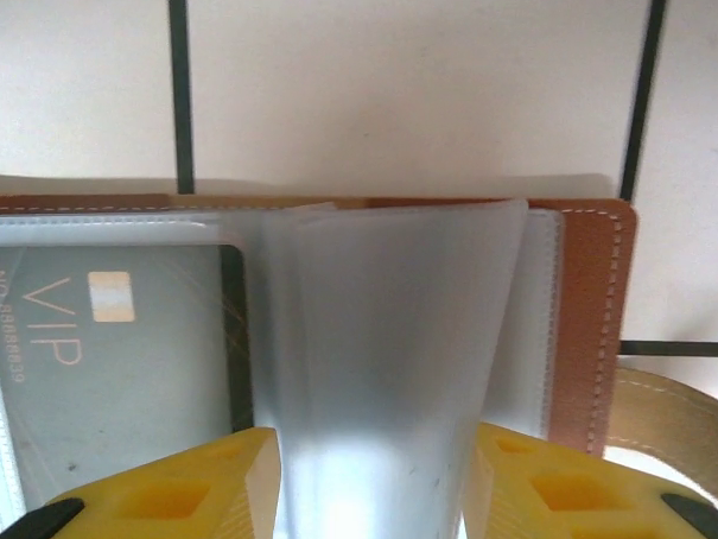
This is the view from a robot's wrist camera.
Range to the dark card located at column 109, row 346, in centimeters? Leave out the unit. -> 10.2
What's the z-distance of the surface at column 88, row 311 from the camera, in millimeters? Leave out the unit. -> 100
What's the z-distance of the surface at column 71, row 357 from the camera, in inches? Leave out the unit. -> 4.0
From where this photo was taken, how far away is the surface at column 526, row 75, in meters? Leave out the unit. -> 0.101
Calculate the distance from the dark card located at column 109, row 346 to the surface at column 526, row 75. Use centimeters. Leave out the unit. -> 10.8
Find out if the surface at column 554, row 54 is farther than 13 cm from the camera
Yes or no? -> No
